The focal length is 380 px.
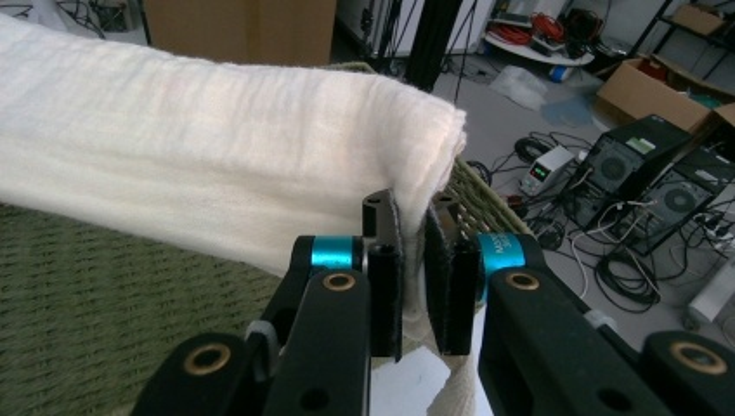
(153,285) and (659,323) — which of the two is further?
(659,323)

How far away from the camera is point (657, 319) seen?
1228 millimetres

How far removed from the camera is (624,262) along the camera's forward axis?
137.4 centimetres

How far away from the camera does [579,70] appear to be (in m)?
2.626

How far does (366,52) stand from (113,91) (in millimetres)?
1953

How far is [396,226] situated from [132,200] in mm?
122

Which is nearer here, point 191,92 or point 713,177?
point 191,92

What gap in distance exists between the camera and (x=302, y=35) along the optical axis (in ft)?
5.209

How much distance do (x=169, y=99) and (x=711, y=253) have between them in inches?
79.02

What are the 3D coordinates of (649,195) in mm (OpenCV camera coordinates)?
(995, -44, 1320)

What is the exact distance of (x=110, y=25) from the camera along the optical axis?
5.460 ft

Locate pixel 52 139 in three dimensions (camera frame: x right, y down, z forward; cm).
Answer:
(-12.2, -2.6, 14.5)

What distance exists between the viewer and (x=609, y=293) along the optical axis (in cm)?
126.8

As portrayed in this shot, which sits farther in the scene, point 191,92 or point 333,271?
point 191,92

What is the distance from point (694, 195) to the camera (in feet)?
4.019

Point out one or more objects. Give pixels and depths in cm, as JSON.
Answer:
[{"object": "basket", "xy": [111, 319], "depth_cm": 28.0}, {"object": "towel", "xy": [198, 165], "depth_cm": 15.1}]

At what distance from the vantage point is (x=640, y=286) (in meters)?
1.312

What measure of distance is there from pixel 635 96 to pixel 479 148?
1.010 meters
